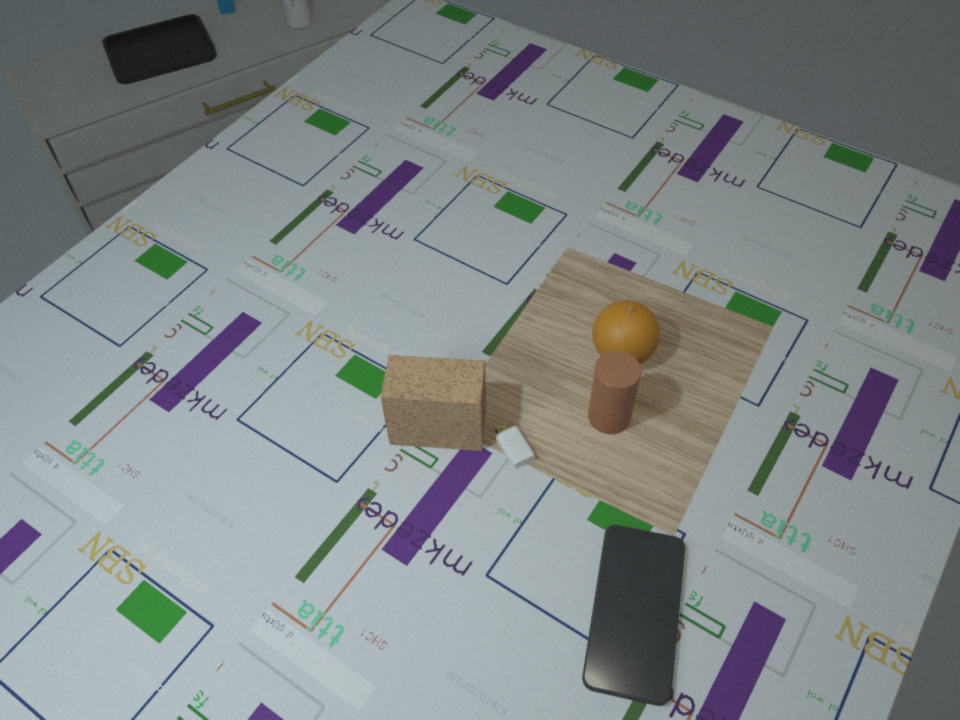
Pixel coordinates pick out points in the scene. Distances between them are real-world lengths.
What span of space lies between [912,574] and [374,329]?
23.44 inches

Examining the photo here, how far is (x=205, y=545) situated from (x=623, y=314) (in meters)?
0.474

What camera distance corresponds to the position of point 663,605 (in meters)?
0.783

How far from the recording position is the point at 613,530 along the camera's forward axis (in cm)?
82.7

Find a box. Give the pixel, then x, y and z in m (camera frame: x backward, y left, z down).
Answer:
[434,402], at (-0.826, 0.043, 0.040)

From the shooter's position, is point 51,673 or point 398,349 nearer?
point 51,673

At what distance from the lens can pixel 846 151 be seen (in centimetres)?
115.7

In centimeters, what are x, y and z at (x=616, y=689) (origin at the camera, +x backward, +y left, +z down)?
(-74.0, -11.5, 27.8)

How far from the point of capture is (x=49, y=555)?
830 millimetres

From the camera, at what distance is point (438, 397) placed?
2.708 ft

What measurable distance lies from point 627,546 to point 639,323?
0.231 m

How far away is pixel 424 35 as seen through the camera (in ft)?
4.368

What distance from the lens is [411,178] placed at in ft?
3.737

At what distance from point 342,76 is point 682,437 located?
74.1 centimetres

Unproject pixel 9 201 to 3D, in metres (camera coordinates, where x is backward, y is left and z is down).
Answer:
(-2.257, 1.213, -0.409)

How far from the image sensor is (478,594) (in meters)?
0.800

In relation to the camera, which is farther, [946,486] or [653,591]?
[946,486]

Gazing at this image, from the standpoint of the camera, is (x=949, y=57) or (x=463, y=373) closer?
(x=463, y=373)

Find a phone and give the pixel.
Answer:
(635, 616)
